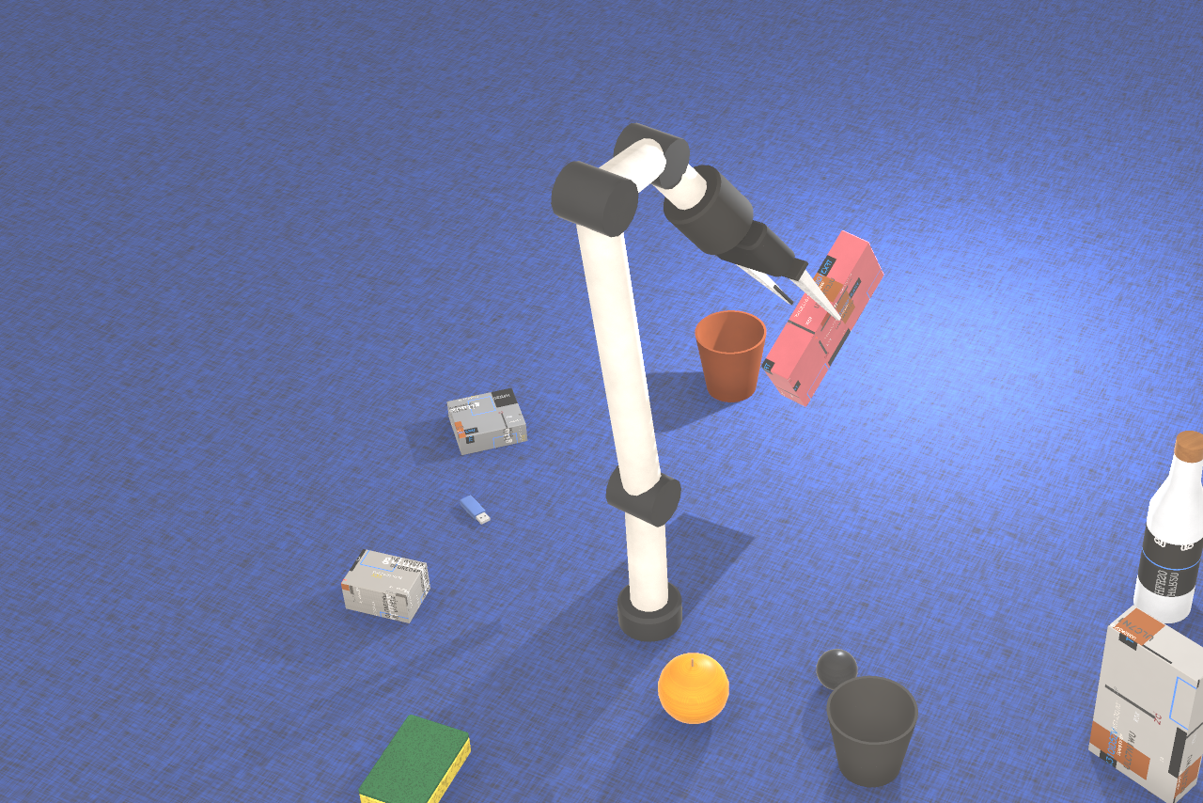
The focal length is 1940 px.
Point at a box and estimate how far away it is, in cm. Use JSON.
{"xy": [487, 421], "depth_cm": 234.2}
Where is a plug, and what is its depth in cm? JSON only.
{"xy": [475, 509], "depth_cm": 225.1}
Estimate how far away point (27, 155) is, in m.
2.93
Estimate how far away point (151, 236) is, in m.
2.74
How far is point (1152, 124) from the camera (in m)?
2.82
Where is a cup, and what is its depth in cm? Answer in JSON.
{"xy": [871, 721], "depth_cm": 195.0}
